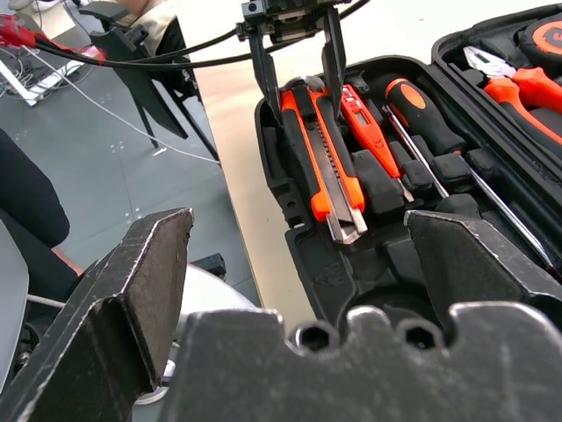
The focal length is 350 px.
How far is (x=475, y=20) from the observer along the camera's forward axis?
339 mm

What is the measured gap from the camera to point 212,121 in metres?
0.326

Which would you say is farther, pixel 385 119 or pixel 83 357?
pixel 385 119

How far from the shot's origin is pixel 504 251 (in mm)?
67

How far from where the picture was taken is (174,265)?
0.084 metres

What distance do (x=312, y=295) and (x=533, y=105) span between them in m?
0.205

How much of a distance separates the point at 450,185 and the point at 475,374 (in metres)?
0.185

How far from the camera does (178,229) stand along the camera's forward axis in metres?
0.091

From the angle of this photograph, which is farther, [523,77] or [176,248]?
[523,77]

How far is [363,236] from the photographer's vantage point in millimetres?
205

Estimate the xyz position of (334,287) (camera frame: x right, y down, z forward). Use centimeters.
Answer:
(2.9, 4.0, 17.6)

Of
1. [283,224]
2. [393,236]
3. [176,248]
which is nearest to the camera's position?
[176,248]

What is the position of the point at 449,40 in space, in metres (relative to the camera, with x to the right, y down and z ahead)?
(0.140, -0.137, 0.283)

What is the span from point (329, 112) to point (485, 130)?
98mm

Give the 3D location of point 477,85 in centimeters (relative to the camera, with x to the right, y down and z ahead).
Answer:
(14.4, -8.9, 25.0)

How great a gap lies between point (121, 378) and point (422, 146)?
221mm

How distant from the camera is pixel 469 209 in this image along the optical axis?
188 millimetres

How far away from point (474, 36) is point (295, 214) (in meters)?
0.221

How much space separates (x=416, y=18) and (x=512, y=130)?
0.715 ft

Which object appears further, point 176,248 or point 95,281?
point 176,248

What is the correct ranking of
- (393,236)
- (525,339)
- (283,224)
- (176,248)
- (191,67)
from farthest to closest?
(191,67) → (283,224) → (393,236) → (176,248) → (525,339)

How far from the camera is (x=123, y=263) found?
0.211 ft

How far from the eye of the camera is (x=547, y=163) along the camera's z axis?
194 millimetres
